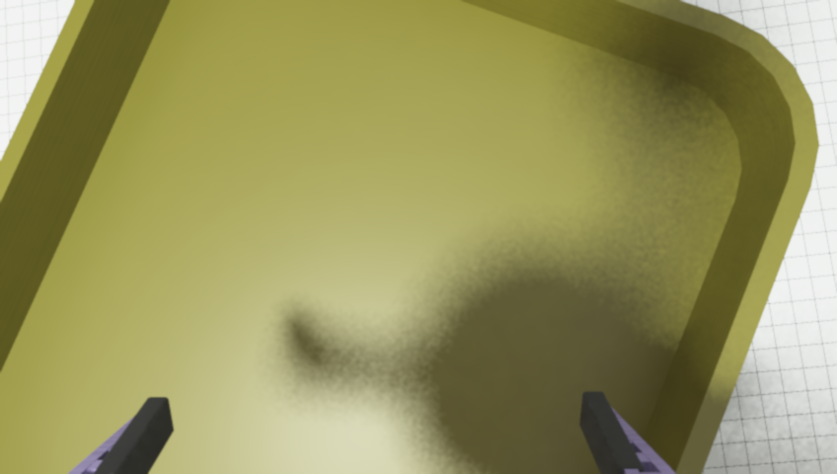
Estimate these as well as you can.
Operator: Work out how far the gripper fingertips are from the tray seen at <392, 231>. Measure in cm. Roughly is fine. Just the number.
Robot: 9
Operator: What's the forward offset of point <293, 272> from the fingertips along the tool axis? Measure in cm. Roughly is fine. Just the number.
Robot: 8
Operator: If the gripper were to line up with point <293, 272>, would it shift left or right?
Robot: left
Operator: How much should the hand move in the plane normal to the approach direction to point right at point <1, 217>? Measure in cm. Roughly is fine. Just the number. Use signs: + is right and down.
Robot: [-14, -3]
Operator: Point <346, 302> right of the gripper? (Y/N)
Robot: N
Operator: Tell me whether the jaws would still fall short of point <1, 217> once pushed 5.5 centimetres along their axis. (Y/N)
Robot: Y
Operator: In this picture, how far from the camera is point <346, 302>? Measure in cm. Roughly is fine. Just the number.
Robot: 23
